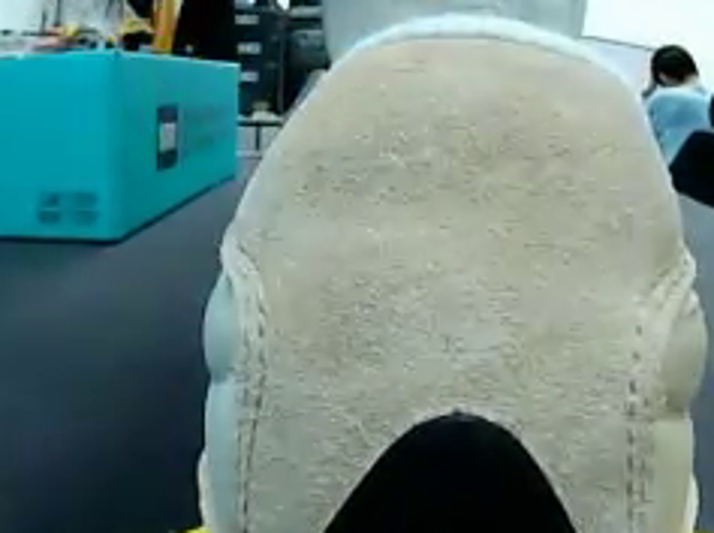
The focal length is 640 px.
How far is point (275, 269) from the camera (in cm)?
9.0
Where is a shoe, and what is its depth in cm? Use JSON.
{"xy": [456, 308], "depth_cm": 8.8}
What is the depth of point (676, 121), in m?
2.179
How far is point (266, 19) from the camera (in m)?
2.561
